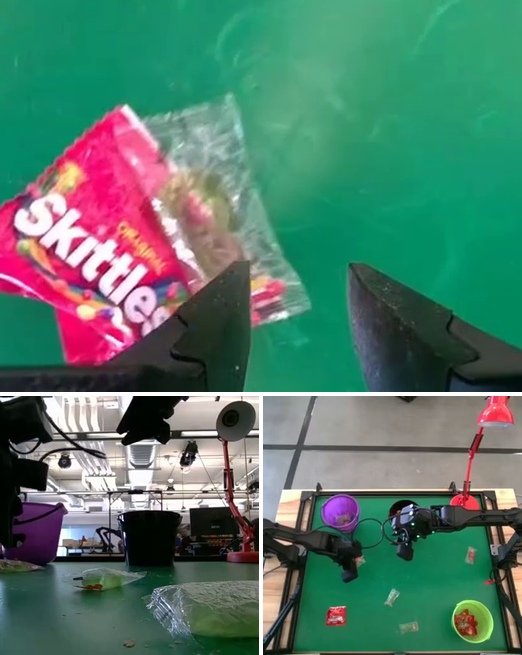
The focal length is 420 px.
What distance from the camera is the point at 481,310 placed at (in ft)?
0.538

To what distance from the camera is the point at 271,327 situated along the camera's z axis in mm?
150

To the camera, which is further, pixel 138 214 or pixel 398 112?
pixel 398 112

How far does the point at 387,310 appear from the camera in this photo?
0.078 metres

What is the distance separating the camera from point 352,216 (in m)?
0.152

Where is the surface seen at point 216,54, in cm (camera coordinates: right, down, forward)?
(-1.5, -4.7, 14.0)

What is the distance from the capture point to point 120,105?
135mm

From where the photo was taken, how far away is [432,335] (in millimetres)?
67

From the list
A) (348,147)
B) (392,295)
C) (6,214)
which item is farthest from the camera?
(348,147)

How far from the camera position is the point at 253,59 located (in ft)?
0.467

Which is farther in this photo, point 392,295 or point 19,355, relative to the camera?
point 19,355

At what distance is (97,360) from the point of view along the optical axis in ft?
0.421

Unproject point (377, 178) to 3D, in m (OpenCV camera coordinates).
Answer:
(0.043, -0.006, 0.153)

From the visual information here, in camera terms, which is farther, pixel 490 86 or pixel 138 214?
pixel 490 86

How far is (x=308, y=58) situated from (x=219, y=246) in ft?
0.236

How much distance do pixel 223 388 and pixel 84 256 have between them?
0.241 feet

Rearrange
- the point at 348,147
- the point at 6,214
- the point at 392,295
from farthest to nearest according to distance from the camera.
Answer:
the point at 348,147, the point at 6,214, the point at 392,295

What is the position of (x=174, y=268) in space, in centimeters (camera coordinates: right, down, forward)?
(-2.7, 2.3, 13.1)

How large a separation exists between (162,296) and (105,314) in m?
0.017

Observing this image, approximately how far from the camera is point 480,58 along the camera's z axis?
0.515 ft

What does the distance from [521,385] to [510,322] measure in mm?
145

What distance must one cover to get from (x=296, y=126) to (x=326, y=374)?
0.093 meters

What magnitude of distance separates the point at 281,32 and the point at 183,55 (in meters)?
0.034
